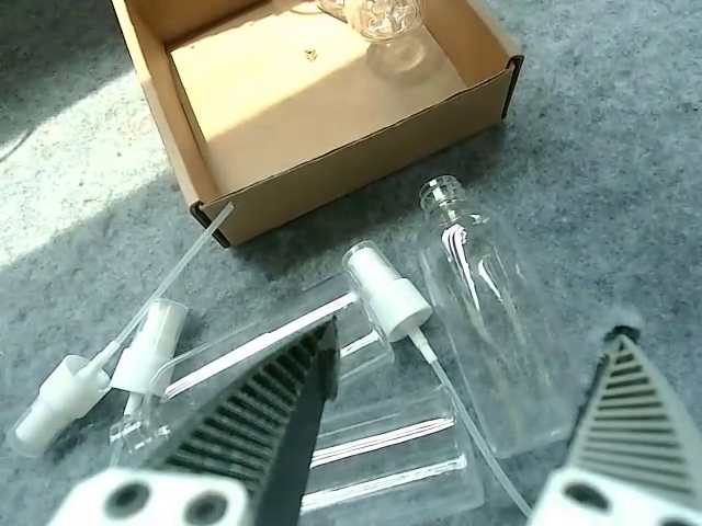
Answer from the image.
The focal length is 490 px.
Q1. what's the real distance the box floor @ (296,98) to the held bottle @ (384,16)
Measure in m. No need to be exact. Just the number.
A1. 0.07

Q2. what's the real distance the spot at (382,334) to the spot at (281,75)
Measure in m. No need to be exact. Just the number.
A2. 0.16

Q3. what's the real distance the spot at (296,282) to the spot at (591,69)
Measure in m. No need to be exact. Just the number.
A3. 0.18

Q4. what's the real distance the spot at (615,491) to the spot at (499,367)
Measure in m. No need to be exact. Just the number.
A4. 0.13

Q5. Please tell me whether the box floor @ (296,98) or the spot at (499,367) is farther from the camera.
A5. box floor @ (296,98)

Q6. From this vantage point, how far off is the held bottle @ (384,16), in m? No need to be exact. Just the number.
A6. 0.28

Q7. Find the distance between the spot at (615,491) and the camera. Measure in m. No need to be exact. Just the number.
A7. 0.07

